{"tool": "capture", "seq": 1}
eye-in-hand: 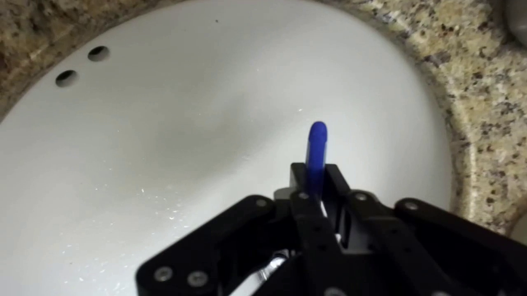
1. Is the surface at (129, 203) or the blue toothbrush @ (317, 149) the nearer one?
the blue toothbrush @ (317, 149)
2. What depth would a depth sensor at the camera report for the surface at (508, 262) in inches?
roughly 4 in
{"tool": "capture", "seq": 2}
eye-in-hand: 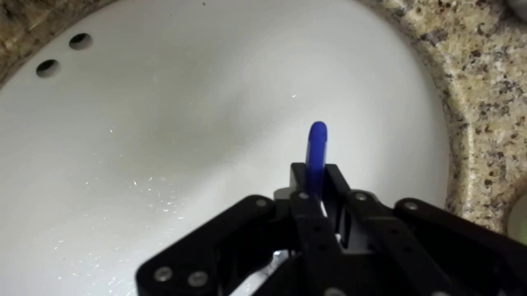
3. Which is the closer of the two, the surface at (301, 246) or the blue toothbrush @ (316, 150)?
the surface at (301, 246)
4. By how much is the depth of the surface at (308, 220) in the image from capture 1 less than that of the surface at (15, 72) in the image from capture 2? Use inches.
4 in
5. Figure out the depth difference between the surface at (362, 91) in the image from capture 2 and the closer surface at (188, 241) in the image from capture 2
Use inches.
roughly 6 in
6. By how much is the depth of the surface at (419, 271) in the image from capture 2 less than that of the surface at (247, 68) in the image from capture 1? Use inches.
6 in
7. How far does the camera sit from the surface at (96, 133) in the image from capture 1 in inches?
roughly 9 in
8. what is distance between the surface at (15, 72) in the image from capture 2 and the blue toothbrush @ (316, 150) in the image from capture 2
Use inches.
roughly 8 in
